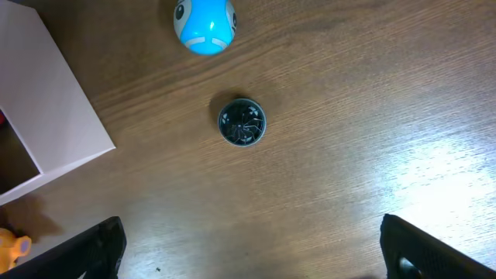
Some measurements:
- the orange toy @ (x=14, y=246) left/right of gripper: Left
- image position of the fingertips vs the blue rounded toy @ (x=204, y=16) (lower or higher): Lower
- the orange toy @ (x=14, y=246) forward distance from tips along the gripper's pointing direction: 189 millimetres
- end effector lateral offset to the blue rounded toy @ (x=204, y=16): Left by 38 millimetres
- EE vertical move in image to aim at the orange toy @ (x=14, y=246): Down
